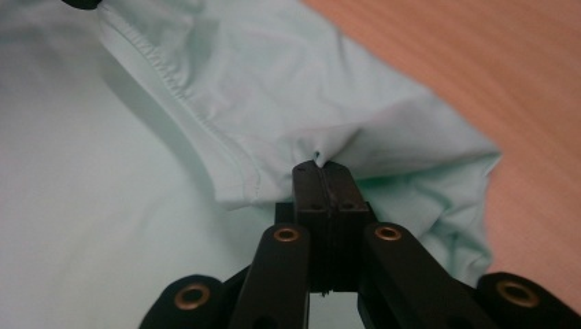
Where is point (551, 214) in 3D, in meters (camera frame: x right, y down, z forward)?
(0.131, 0.025, 0.148)

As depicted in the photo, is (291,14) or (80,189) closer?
(80,189)

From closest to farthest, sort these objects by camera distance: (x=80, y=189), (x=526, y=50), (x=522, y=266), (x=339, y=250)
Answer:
(x=339, y=250)
(x=522, y=266)
(x=80, y=189)
(x=526, y=50)

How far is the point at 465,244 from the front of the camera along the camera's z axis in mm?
130

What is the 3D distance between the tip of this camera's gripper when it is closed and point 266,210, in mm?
42

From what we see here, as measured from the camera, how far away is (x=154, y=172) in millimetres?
163

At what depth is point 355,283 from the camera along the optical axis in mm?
79

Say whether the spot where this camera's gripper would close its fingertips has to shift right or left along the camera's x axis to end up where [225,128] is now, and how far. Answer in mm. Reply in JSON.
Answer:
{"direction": "left", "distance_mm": 45}

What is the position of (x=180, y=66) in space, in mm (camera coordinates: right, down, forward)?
(-67, -60, 181)

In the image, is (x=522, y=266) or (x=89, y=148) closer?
(x=522, y=266)

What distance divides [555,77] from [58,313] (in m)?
0.298

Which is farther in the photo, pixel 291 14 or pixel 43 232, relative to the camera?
pixel 291 14

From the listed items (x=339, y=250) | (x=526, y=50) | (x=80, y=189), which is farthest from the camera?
(x=526, y=50)

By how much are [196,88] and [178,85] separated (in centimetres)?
1.0

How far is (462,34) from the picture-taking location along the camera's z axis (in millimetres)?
194

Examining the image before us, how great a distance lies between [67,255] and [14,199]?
49mm

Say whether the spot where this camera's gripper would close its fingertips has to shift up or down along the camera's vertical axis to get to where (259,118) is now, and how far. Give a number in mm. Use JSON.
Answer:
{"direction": "up", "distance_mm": 33}

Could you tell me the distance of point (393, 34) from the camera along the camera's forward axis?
0.195m

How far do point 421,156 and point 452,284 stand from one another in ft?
0.335

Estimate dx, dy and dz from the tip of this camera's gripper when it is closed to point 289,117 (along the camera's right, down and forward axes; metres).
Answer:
(-0.009, -0.033, 0.058)

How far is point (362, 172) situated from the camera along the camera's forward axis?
0.477 ft

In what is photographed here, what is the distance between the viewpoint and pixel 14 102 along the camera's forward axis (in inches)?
7.32

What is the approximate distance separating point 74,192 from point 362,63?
17.9 centimetres

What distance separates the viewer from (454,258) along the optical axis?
0.128 meters

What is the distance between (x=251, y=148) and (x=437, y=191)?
0.312ft

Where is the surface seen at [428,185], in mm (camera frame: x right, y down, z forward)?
(69, 11, 148)

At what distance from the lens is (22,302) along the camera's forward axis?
14.0cm
